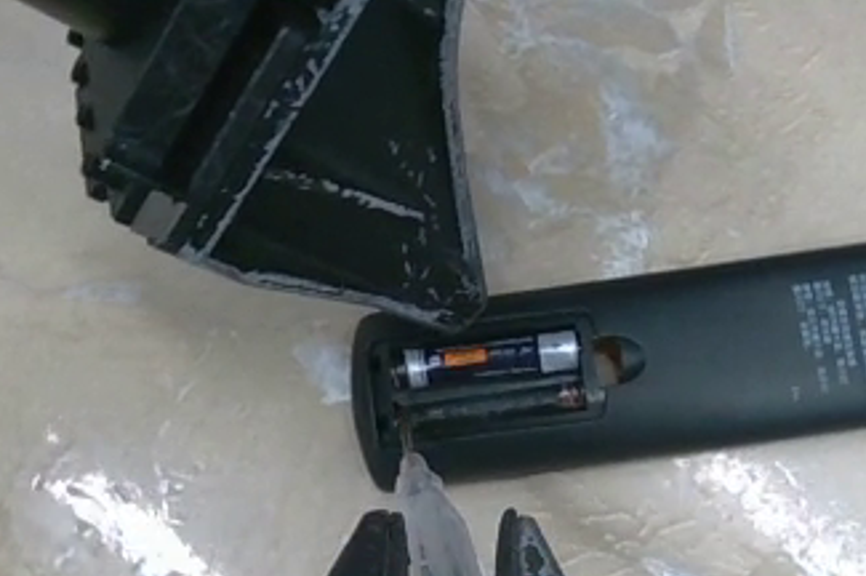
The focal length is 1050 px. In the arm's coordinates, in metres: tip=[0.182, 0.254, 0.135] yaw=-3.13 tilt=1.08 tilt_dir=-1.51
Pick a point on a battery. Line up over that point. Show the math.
Battery: at (555, 350)
Spot straight below the gripper: (456, 539)
Offset right in the image ~ 0.014 m
Offset up in the image ~ 0.054 m
Image right, in the arm's axes = (cos(yaw), sin(yaw)) = (cos(-3.13), sin(-3.13)) = (-1.000, -0.012)
Image up, in the arm's axes = (-sin(yaw), cos(yaw)) = (0.012, -1.000)
Move = offset right * image right + offset up * image up = 0.014 * (-1.000, -0.012) + 0.054 * (0.012, -1.000) = (-0.013, -0.054) m
New position = tip + move = (0.182, 0.254) + (-0.013, -0.054) = (0.169, 0.200) m
Distance to move = sqrt((-0.013)**2 + (-0.054)**2) = 0.056 m
Lined up before moving (within 0.02 m)? 0.056 >= 0.02, so no
